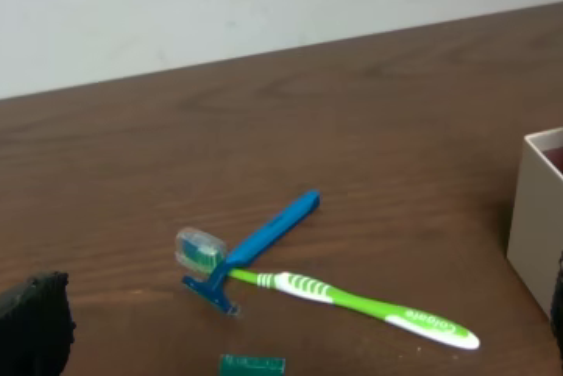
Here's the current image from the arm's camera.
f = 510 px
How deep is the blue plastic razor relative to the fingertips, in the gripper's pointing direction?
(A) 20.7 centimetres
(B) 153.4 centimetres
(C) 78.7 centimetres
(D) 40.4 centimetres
(A)
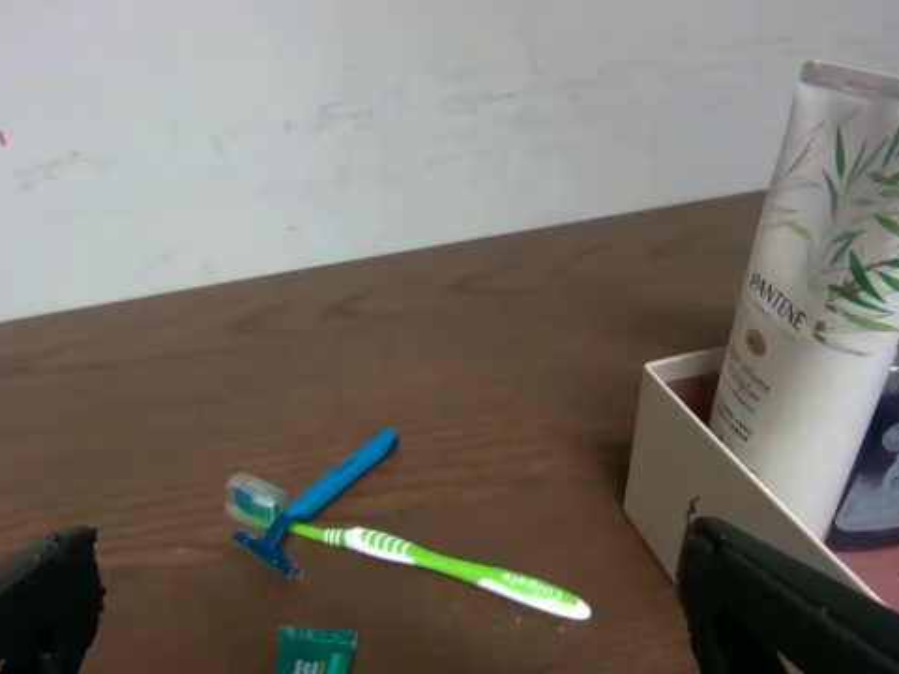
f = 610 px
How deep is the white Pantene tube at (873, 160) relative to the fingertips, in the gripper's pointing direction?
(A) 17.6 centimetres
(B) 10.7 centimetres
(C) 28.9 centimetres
(B)
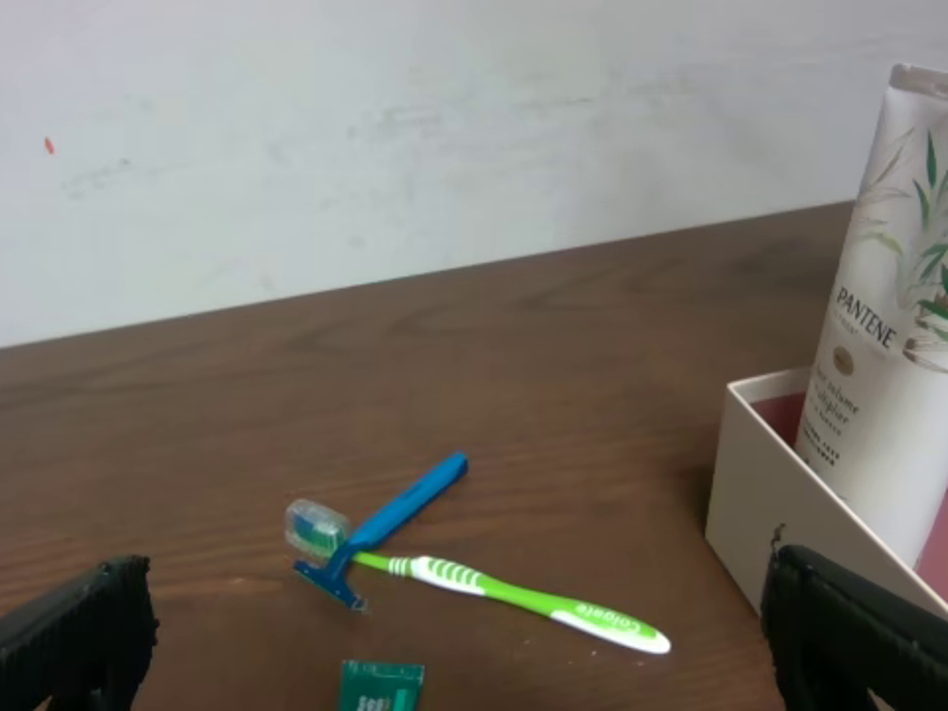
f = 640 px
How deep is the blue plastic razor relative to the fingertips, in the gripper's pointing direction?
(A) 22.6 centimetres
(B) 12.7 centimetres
(A)
